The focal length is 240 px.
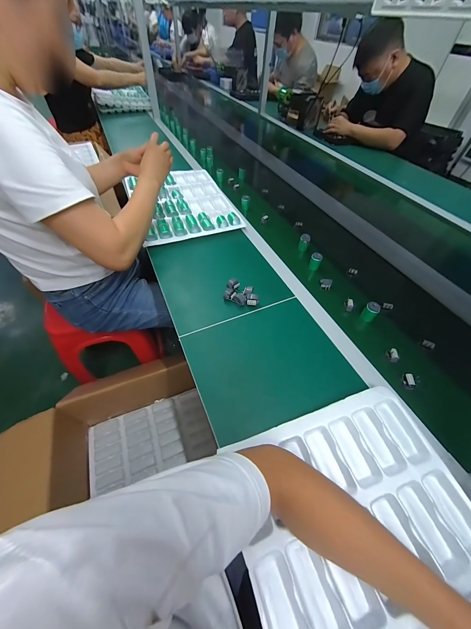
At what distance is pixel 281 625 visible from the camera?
25.9cm

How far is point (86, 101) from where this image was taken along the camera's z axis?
1.412m

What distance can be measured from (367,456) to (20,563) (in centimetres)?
40.7

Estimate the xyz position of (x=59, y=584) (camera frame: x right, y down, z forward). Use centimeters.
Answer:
(-8.5, 13.1, 11.4)

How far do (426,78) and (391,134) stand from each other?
0.287m

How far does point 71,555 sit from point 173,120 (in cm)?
172.1

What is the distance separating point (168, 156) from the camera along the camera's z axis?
637mm

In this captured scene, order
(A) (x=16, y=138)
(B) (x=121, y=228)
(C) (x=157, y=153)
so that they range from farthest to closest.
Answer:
(C) (x=157, y=153) > (B) (x=121, y=228) > (A) (x=16, y=138)

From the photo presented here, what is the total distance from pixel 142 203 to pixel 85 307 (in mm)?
346

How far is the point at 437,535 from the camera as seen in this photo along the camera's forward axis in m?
0.316

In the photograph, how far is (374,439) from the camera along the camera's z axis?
1.250 feet

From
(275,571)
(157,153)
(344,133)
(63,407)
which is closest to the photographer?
(275,571)

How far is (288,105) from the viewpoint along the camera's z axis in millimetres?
1458

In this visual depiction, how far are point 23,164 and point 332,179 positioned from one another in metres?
1.651

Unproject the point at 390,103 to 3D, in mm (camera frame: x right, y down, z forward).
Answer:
(846, -1154, 1289)

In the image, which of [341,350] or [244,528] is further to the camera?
[341,350]

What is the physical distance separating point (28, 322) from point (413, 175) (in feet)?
7.220

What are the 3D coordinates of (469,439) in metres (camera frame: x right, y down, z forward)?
(0.416, 0.221, 0.418)

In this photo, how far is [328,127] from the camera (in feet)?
4.327

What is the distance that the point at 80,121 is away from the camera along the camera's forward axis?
1.438 m

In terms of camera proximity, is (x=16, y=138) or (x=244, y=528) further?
(x=16, y=138)

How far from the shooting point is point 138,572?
0.471 ft
